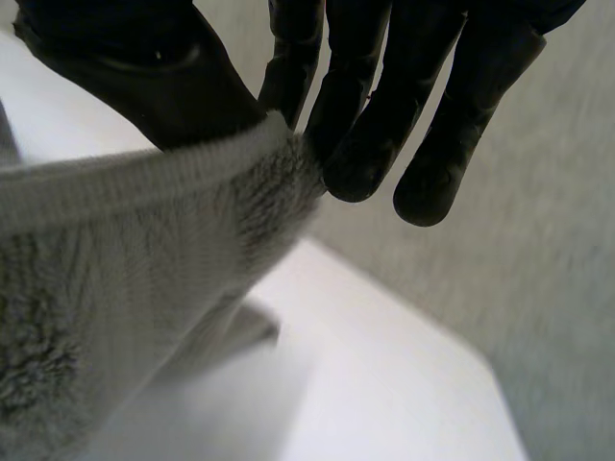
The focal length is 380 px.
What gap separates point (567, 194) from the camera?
570mm

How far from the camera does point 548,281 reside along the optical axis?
1.980 feet

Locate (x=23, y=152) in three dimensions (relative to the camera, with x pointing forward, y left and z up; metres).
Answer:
(0.417, 0.312, 0.084)

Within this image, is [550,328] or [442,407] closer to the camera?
[442,407]

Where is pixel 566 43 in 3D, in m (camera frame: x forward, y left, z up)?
(0.529, -0.370, 0.259)

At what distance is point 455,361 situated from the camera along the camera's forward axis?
1.887 feet

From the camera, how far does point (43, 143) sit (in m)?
0.457

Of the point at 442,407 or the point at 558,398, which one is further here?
the point at 558,398

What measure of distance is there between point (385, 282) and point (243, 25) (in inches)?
19.85

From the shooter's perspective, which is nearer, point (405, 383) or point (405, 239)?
point (405, 383)

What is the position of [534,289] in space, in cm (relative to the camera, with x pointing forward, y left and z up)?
(61.1, -37.5, -10.1)

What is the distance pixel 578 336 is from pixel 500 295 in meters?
0.138

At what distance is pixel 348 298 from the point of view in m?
0.558

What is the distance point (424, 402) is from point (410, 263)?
255mm

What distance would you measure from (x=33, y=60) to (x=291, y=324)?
68.9cm

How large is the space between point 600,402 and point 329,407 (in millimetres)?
541

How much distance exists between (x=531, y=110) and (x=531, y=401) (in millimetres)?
488

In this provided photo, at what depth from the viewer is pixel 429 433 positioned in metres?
0.410

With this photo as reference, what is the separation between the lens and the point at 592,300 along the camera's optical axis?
59.2cm

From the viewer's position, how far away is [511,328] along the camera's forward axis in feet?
2.078

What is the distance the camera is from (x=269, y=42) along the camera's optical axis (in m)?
0.630
